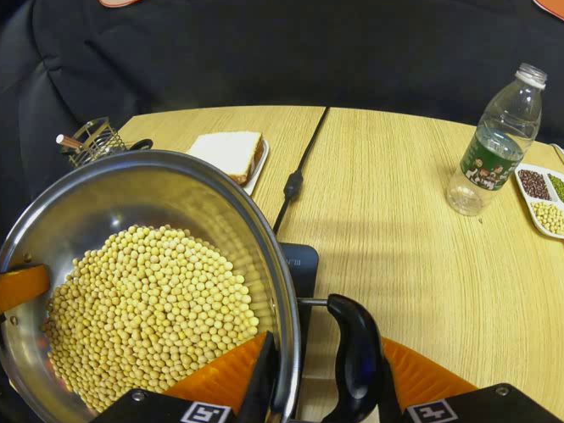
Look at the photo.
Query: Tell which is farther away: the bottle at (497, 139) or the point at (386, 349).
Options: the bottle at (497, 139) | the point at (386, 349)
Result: the bottle at (497, 139)
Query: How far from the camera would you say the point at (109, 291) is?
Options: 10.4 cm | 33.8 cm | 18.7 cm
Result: 18.7 cm
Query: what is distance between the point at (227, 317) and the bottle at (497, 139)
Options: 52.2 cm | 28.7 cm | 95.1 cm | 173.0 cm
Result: 28.7 cm
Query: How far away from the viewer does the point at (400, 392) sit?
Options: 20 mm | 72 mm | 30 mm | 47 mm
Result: 72 mm
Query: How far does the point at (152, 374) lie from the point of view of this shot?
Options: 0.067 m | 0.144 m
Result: 0.144 m
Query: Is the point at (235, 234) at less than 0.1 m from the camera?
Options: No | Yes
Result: No
